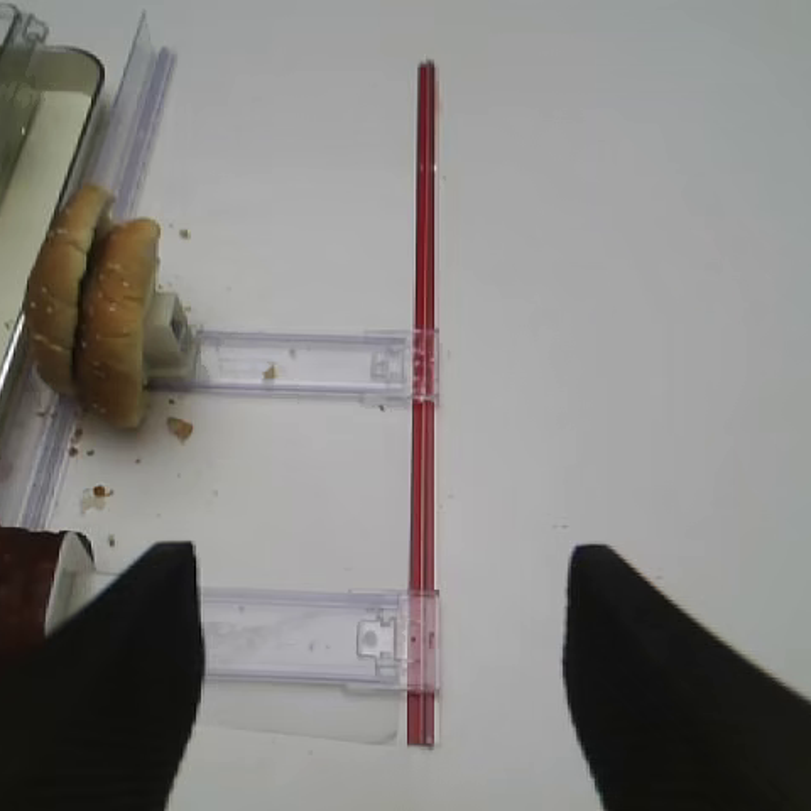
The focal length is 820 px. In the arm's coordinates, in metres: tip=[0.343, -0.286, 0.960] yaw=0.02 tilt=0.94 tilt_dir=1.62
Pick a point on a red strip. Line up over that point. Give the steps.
Red strip: at (419, 702)
Going straight down, the gripper lands at: (400, 784)
Gap right in the image ≈ 0.008 m
Gap up in the image ≈ 0.027 m
Image right, in the arm's axes = (cos(yaw), sin(yaw)) = (cos(0.02), sin(0.02)) = (1.000, 0.020)
Image up, in the arm's axes = (-sin(yaw), cos(yaw)) = (-0.020, 1.000)
Move = gap right × image right + gap up × image up = 0.008 × (1.000, 0.020) + 0.027 × (-0.020, 1.000) = (0.007, 0.027) m
Goal = tip + move = (0.343, -0.286) + (0.007, 0.027) = (0.350, -0.259) m
Length of the move = √(0.007² + 0.027²) = 0.028 m
Lined up already (within 0.02 m)? 0.028 ≥ 0.02, so no
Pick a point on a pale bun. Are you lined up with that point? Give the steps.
Pale bun: at (54, 283)
Going straight down, the gripper lands at: (400, 784)
Gap right in the image ≈ -0.129 m
Gap up in the image ≈ 0.162 m
Image right, in the arm's axes = (cos(yaw), sin(yaw)) = (cos(0.02), sin(0.02)) = (1.000, 0.020)
Image up, in the arm's axes = (-sin(yaw), cos(yaw)) = (-0.020, 1.000)
Move = gap right × image right + gap up × image up = -0.129 × (1.000, 0.020) + 0.162 × (-0.020, 1.000) = (-0.132, 0.159) m
Goal = tip + move = (0.343, -0.286) + (-0.132, 0.159) = (0.211, -0.127) m
Length of the move = √((-0.132)² + 0.159²) = 0.207 m
Lined up (within 0.02 m)? 0.207 ≥ 0.02, so no
